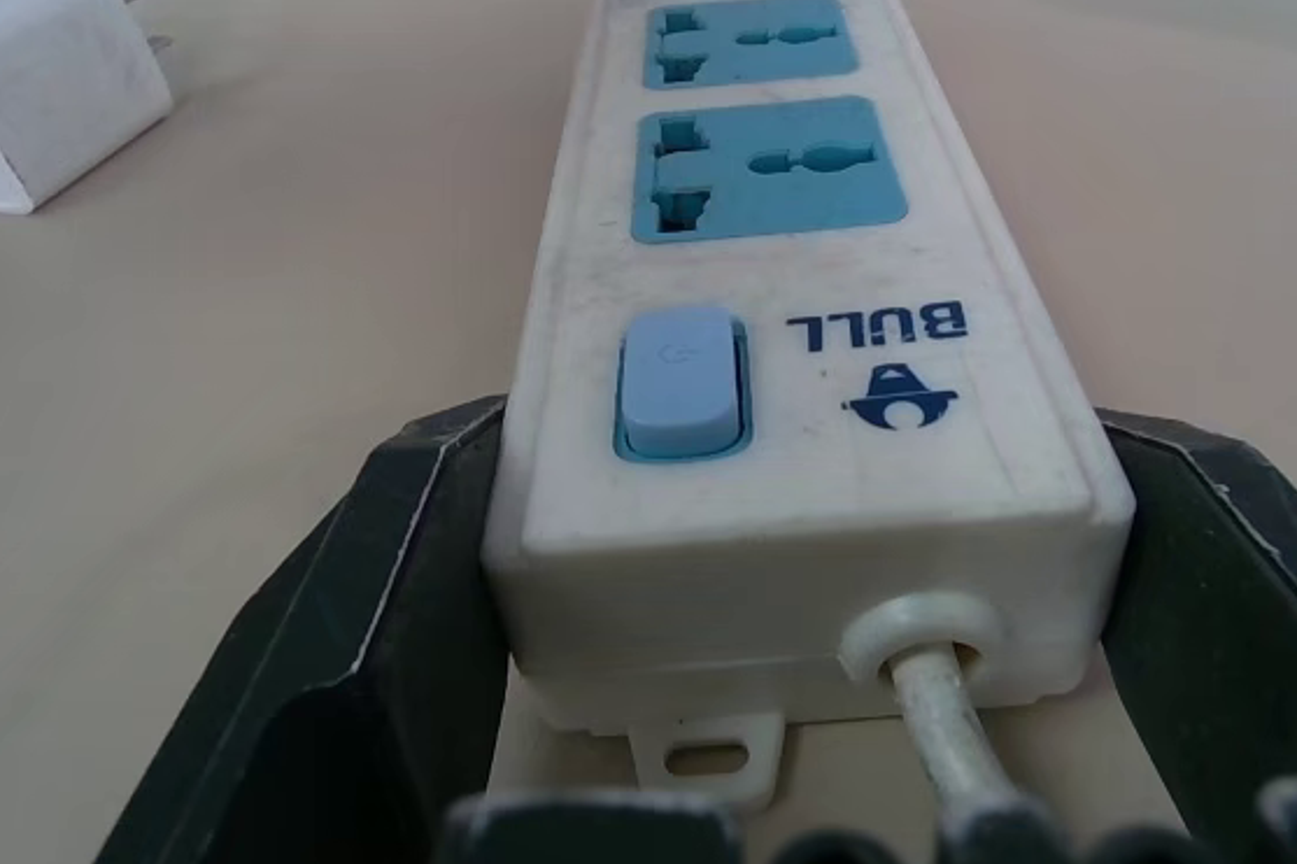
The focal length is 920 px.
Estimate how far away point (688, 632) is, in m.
0.08
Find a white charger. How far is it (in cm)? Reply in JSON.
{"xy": [73, 82], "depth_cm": 19.1}
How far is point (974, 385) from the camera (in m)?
0.09
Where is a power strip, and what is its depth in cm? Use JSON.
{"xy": [804, 448], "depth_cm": 8.2}
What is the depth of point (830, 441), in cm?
8.2
